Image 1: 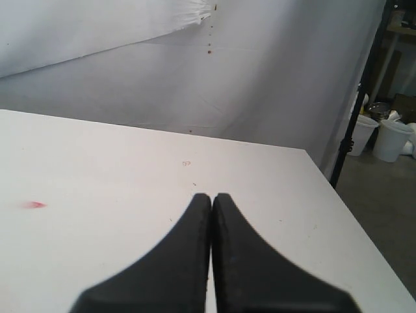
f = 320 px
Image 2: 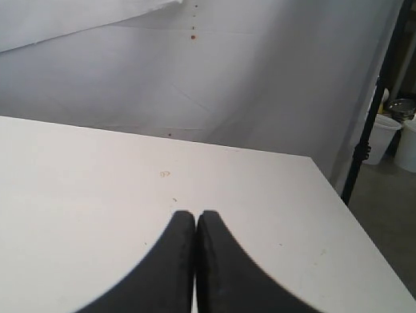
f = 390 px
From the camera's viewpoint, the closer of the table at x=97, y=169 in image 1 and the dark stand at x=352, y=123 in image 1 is the table.
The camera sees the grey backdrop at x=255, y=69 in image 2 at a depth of 0.962 metres.
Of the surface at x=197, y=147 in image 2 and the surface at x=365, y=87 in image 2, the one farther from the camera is the surface at x=365, y=87 in image 2.
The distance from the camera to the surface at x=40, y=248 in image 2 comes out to 0.402 metres.
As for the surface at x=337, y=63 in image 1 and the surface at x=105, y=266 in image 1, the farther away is the surface at x=337, y=63 in image 1.
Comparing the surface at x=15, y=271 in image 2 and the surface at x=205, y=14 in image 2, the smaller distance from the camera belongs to the surface at x=15, y=271 in image 2.
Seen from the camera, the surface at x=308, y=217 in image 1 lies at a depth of 0.504 metres.
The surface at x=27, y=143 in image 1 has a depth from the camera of 0.558 metres.
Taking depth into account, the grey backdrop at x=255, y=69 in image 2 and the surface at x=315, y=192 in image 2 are 0.429 metres apart.
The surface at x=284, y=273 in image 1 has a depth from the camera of 0.066 metres.
